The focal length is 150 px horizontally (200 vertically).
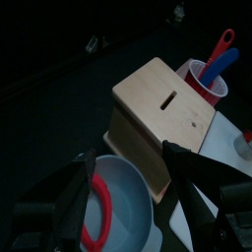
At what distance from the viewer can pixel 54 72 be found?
0.41 metres

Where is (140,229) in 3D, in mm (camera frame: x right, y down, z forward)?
(24, 128, 253)

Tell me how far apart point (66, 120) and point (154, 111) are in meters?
0.21

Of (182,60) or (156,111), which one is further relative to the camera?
(182,60)

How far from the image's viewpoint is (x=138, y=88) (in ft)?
0.95

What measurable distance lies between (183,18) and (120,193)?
0.81 m

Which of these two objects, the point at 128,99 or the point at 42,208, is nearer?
the point at 42,208

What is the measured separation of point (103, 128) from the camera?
1.213 ft

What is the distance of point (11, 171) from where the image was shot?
27.8 centimetres

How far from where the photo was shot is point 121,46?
0.57 m

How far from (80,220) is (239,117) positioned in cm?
57.7

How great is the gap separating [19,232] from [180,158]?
10.0cm

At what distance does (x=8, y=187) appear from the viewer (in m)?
0.26

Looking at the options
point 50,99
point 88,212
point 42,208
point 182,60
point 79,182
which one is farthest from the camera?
point 182,60

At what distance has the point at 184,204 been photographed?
0.11 metres

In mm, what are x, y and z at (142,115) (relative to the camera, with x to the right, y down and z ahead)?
(27, -14, 259)

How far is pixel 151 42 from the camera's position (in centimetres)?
64.1
